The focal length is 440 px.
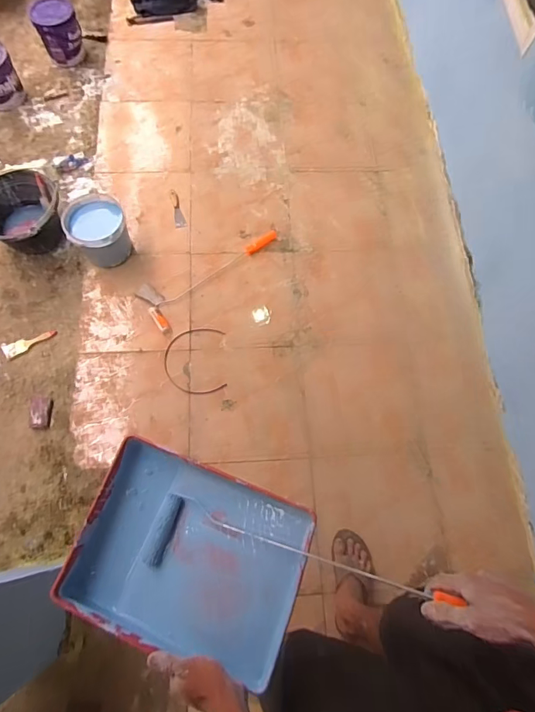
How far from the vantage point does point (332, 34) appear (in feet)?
7.120

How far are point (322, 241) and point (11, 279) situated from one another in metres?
1.212

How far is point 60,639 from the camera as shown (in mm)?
1273

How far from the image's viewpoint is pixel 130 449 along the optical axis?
2.590 ft

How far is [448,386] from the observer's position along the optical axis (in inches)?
62.73

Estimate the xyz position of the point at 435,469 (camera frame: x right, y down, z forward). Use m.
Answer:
(0.574, 0.390, 1.500)

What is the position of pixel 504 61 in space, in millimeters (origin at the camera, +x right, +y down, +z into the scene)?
(760, -947, 1405)

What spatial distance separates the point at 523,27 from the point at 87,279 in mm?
1661

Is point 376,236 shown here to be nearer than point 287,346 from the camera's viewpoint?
No

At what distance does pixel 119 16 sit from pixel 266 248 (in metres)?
1.516

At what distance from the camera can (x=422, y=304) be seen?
1.687m

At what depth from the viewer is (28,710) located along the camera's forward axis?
48.42 inches

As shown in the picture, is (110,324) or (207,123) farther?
(207,123)

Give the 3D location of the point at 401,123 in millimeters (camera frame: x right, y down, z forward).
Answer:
(594, -1033, 1945)

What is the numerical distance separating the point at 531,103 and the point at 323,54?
1200 millimetres

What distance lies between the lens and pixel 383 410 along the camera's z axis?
1.557 m

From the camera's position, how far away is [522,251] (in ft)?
4.500

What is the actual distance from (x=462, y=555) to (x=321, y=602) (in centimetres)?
50.2

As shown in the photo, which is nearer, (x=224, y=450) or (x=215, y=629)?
(x=215, y=629)

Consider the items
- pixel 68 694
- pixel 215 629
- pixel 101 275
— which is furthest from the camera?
pixel 101 275

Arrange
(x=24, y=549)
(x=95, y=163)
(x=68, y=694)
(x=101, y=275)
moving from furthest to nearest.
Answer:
(x=95, y=163) → (x=101, y=275) → (x=24, y=549) → (x=68, y=694)

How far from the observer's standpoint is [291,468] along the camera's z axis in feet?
4.841

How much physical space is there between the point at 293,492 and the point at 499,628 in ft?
3.126
